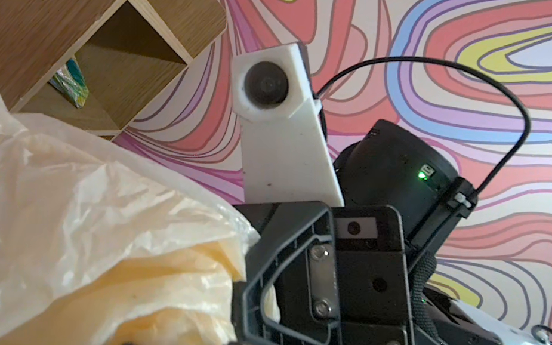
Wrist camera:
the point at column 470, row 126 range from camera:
0.674 m
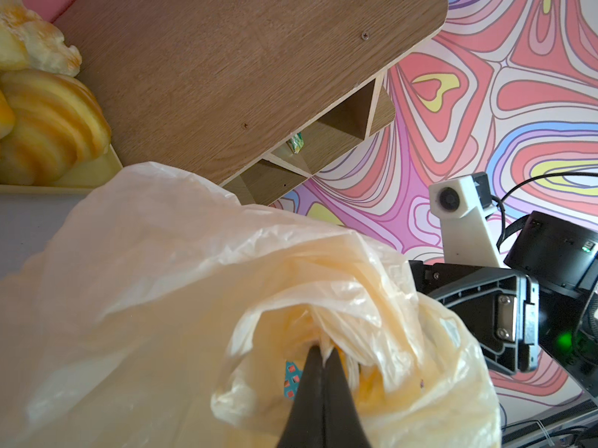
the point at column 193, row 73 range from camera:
0.296 m
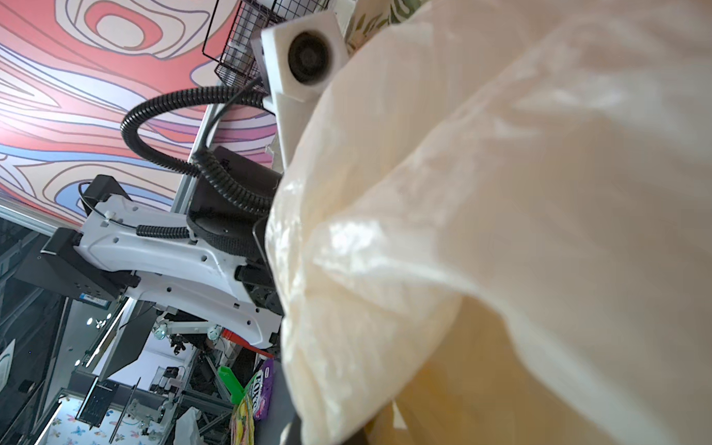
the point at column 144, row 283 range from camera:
0.375 m
